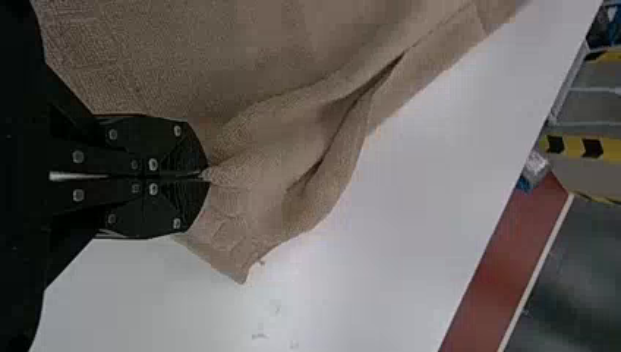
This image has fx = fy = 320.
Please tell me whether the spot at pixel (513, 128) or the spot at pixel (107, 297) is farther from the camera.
The spot at pixel (513, 128)
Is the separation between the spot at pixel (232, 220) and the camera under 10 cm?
Nope
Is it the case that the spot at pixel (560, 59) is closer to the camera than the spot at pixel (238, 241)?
Nope
